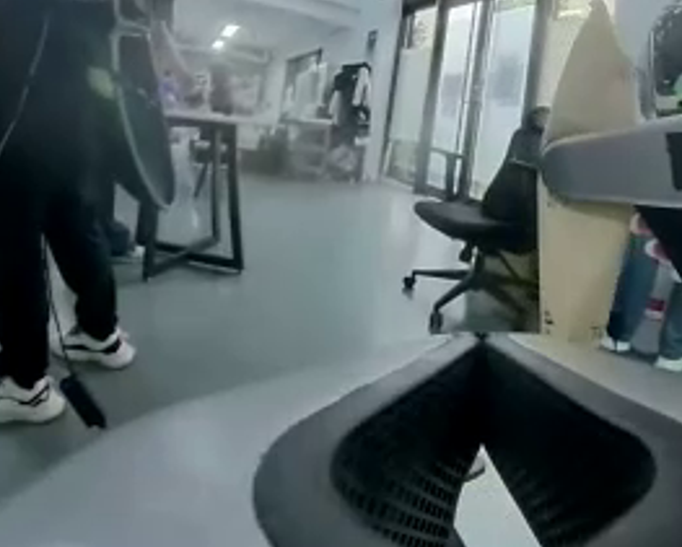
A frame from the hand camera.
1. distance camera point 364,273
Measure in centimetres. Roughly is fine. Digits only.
219
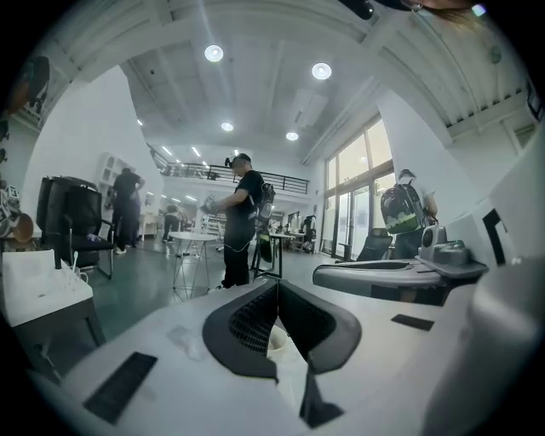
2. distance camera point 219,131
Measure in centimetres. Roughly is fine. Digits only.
535
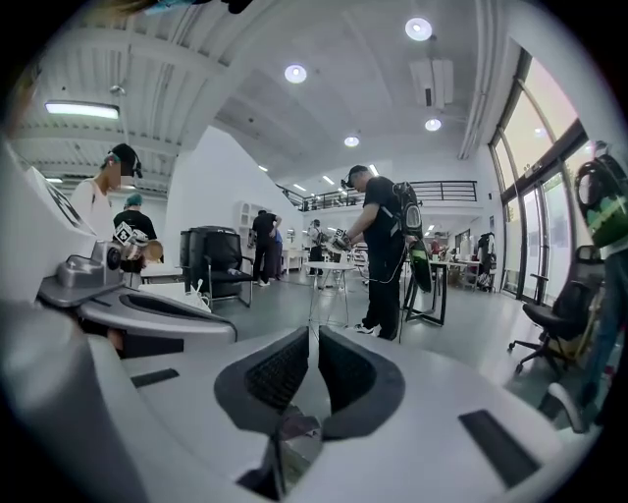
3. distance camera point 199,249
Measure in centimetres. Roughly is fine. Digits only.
170
